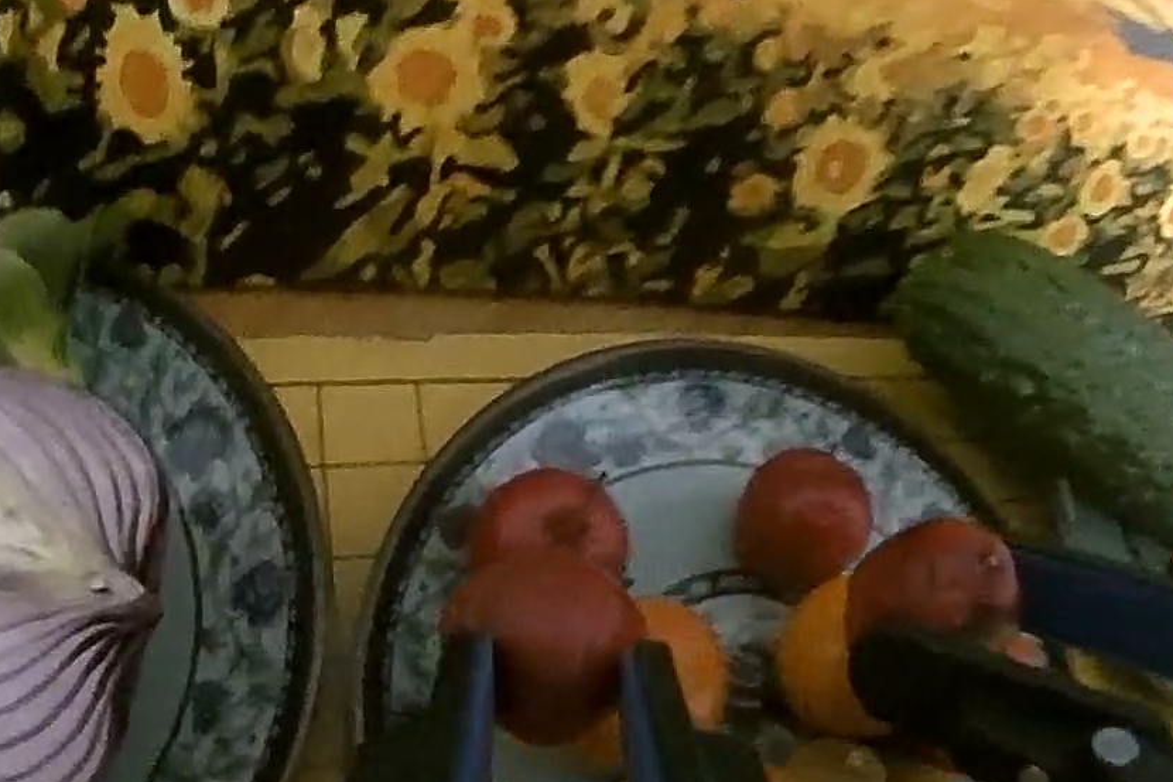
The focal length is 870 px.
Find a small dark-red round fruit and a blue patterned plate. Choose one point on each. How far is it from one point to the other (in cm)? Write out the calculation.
Small dark-red round fruit: pixel (806, 506), depth ~ 17.9 cm
Blue patterned plate: pixel (672, 424), depth ~ 20.9 cm
Offset across the image ~ 3.1 cm
Depth offset = 20.9 - 17.9 = 3.0 cm
Straight-line distance = sqrt(offset across the image**2 + depth offset**2) = sqrt(3.1**2 + 3.0**2) = 4.3 cm
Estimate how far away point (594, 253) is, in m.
0.227
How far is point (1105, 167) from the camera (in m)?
0.224
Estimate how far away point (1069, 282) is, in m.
0.223
